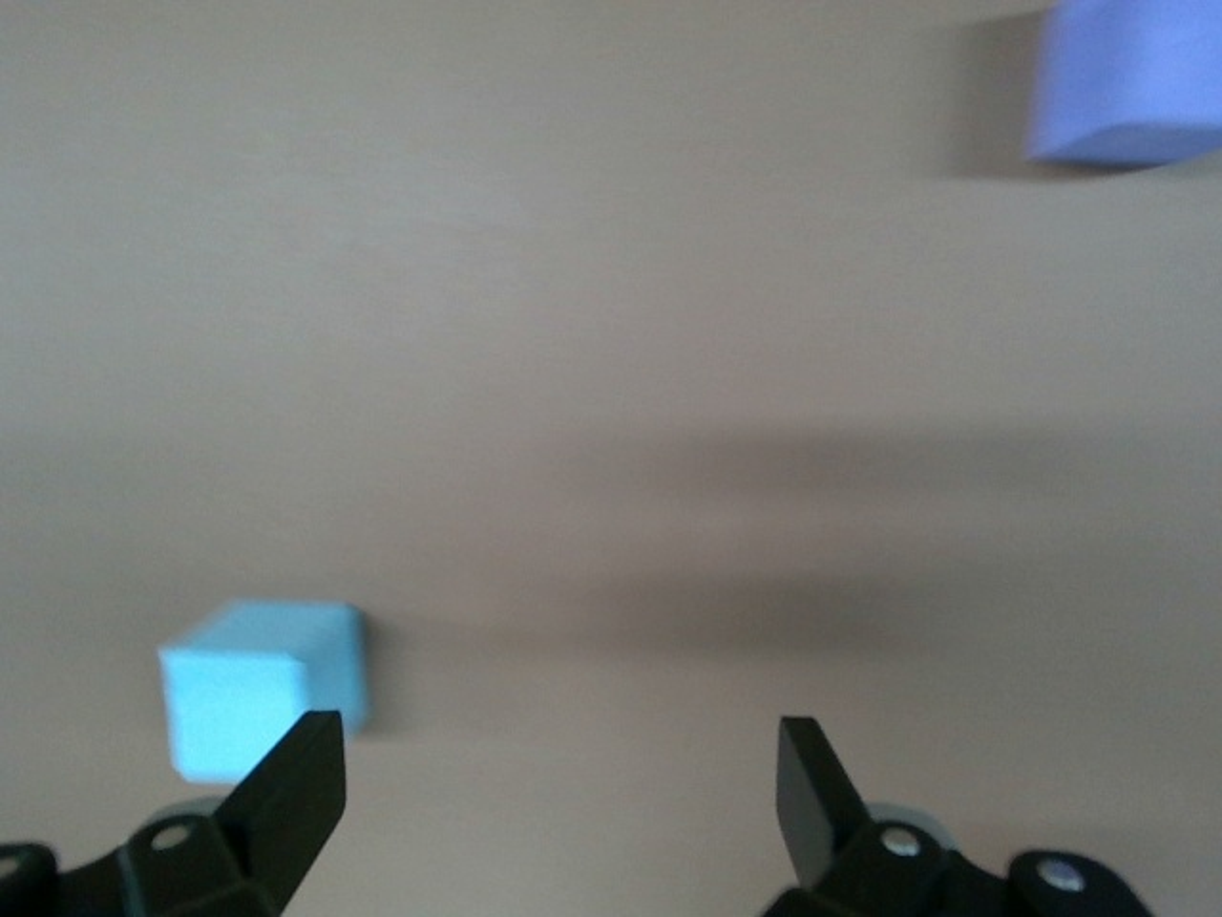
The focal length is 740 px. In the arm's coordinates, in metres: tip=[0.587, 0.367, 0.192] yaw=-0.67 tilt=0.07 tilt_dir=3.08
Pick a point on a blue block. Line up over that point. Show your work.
Blue block: at (258, 690)
Spot straight below the gripper: (612, 521)
Error right in the image ≈ -0.151 m
Error up in the image ≈ -0.059 m
Image right, in the arm's axes = (cos(yaw), sin(yaw)) = (cos(-0.67), sin(-0.67)) = (0.784, -0.621)
Image up, in the arm's axes = (-sin(yaw), cos(yaw)) = (0.621, 0.784)
Move = error right × image right + error up × image up = -0.151 × (0.784, -0.621) + (-0.059) × (0.621, 0.784) = (-0.155, 0.048) m
Goal = tip + move = (0.587, 0.367) + (-0.155, 0.048) = (0.432, 0.415) m
Length of the move = √((-0.155)² + 0.048²) = 0.162 m
Lined up before the move (within 0.02 m)? 0.162 ≥ 0.02, so no
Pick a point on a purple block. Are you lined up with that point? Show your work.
Purple block: at (1127, 79)
Spot straight below the gripper: (612, 521)
Error right in the image ≈ 0.188 m
Error up in the image ≈ 0.175 m
Image right, in the arm's axes = (cos(yaw), sin(yaw)) = (cos(-0.67), sin(-0.67)) = (0.784, -0.621)
Image up, in the arm's axes = (-sin(yaw), cos(yaw)) = (0.621, 0.784)
Move = error right × image right + error up × image up = 0.188 × (0.784, -0.621) + 0.175 × (0.621, 0.784) = (0.256, 0.020) m
Goal = tip + move = (0.587, 0.367) + (0.256, 0.020) = (0.843, 0.387) m
Length of the move = √(0.256² + 0.020²) = 0.257 m
Lined up (within 0.02 m)? 0.257 ≥ 0.02, so no
